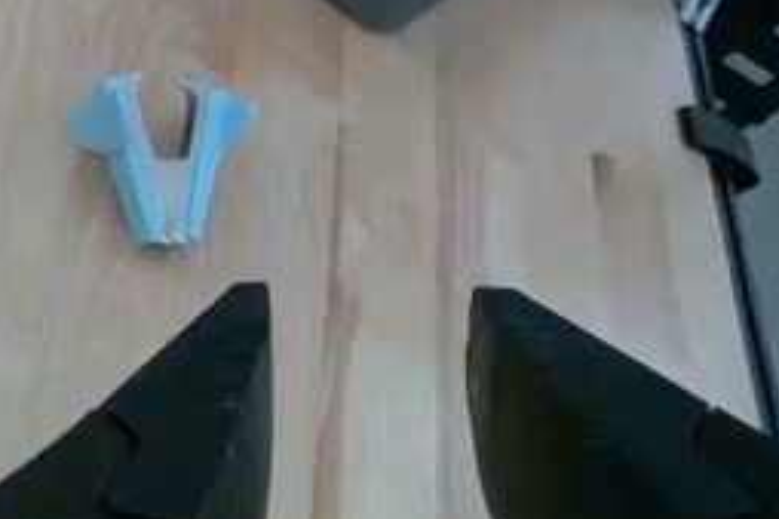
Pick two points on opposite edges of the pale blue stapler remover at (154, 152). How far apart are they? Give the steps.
Real size ≈ 5.0 cm
Endpoints: (70, 114), (215, 180)
Size in the image = √((215 - 70)² + (180 - 114)²) = 159 px
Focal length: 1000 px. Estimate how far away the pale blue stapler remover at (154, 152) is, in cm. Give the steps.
Distance from the camera = focal length · real size / size in the image = 1000 · 5.0 / 159 = 31.4 cm
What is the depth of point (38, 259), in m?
0.29
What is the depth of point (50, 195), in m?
0.30
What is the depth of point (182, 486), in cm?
6.4
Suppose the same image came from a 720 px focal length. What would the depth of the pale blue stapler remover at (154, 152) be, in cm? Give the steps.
Distance from the camera = focal length · real size / size in the image = 720 · 5.0 / 159 = 22.6 cm
